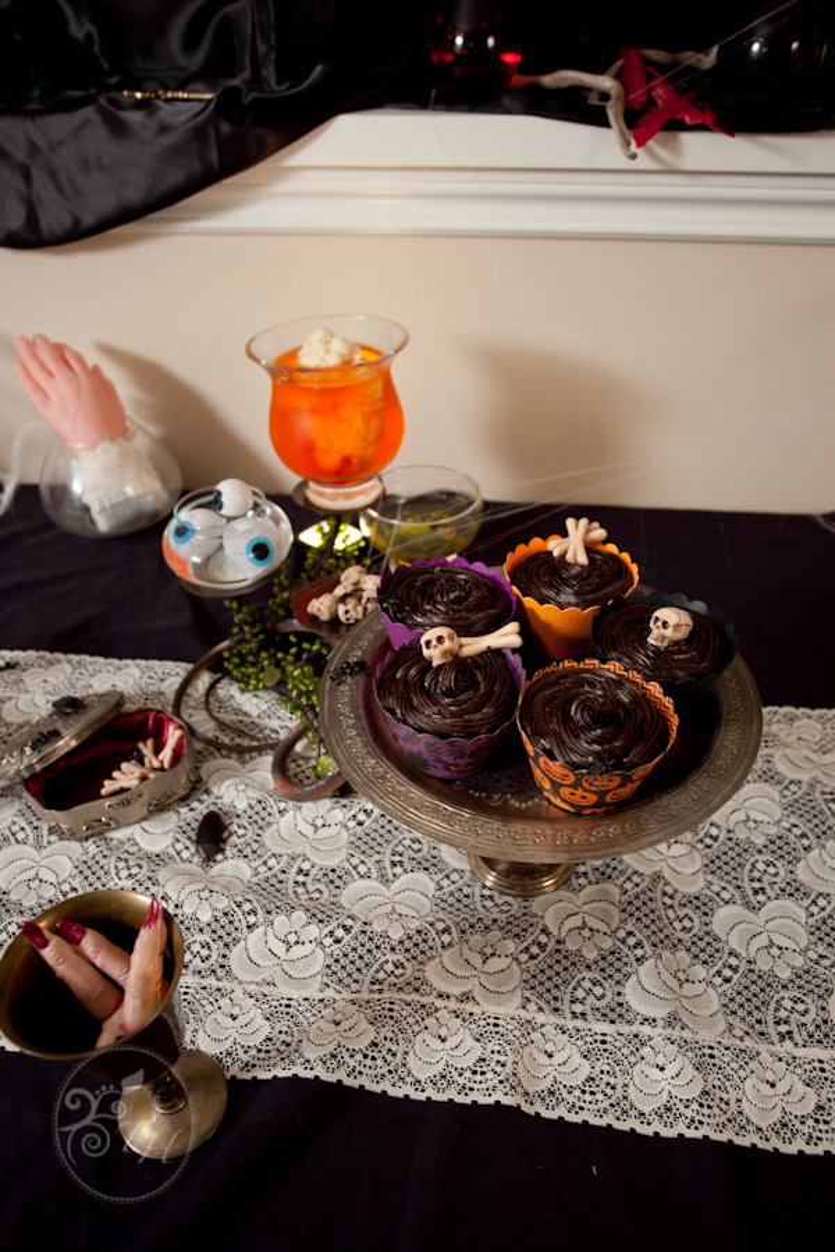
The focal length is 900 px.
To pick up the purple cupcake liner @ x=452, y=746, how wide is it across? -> roughly 6.4 centimetres
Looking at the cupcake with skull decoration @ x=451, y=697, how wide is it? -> roughly 7.9 centimetres
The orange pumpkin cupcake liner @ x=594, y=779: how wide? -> roughly 8.0 centimetres
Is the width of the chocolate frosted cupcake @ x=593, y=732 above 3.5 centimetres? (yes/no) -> yes
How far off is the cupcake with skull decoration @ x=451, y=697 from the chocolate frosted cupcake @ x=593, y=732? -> roughly 7.9 centimetres
